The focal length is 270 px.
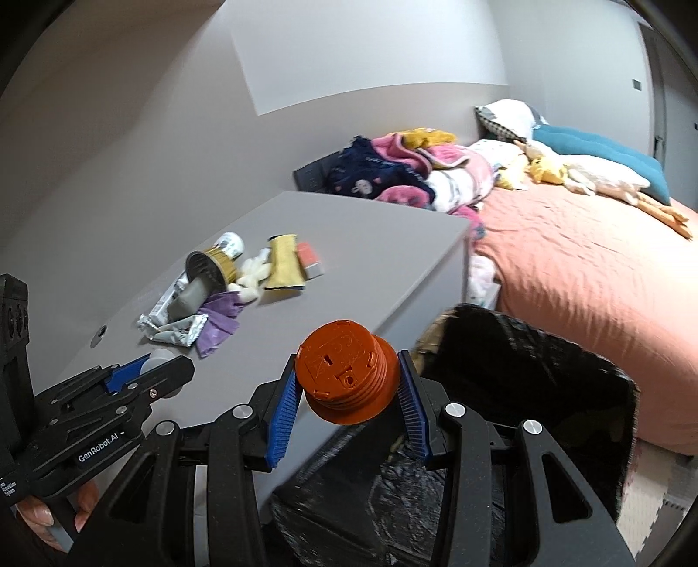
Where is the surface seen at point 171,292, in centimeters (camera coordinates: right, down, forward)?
(-28.7, -0.2, 36.0)

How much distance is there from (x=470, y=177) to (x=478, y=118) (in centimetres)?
102.4

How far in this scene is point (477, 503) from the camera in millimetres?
40

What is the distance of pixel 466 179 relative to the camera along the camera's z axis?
74.2cm

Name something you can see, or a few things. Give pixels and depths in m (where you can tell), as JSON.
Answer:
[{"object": "orange ribbed lid", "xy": [347, 380], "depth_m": 0.096}, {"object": "orange cover", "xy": [589, 279]}, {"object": "round tin", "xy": [210, 268], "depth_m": 0.319}, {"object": "black-lined trash bin", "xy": [524, 393], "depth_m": 0.316}]

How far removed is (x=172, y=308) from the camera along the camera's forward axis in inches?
12.21

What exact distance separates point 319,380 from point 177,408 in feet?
0.767

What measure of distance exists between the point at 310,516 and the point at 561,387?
0.352 meters

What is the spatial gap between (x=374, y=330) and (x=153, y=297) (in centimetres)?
44.5

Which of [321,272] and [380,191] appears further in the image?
[380,191]

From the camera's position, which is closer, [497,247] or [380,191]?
[380,191]

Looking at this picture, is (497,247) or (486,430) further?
(497,247)

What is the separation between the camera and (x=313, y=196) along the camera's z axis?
560 mm

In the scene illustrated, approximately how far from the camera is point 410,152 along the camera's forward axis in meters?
0.579

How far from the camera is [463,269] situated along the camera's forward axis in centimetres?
38.3

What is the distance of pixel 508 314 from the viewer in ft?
2.253

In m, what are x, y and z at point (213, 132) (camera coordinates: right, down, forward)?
(-0.306, -0.359, 0.461)

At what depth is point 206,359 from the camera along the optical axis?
0.270 metres
